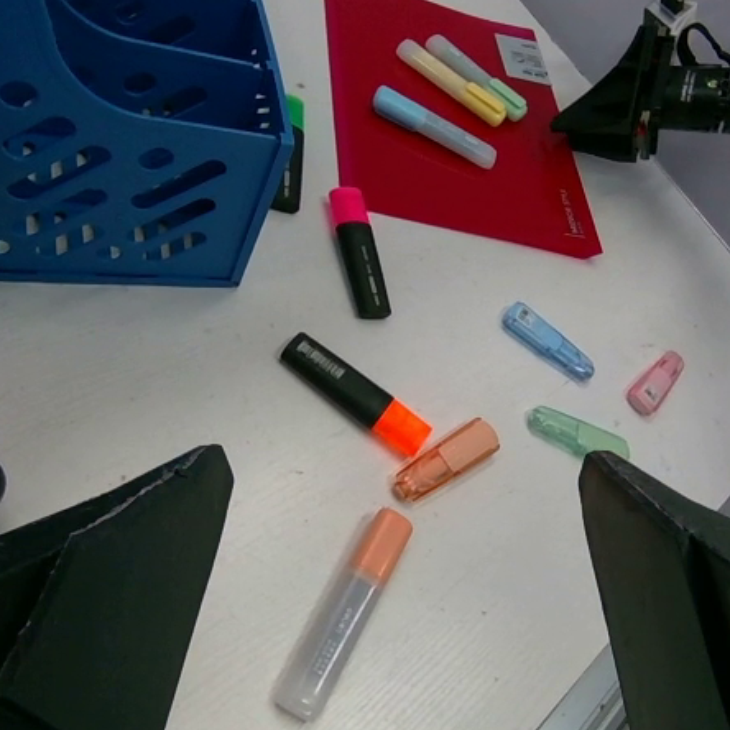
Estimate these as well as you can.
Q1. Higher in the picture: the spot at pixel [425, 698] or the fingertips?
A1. the fingertips

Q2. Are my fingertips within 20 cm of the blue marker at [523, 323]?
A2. no

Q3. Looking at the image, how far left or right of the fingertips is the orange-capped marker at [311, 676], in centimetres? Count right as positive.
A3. -5

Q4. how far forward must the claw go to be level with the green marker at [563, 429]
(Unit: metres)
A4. 0.20

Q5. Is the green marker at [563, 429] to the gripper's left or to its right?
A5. right

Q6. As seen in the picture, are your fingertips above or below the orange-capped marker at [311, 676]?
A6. above

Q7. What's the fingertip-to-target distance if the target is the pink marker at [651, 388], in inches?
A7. 17

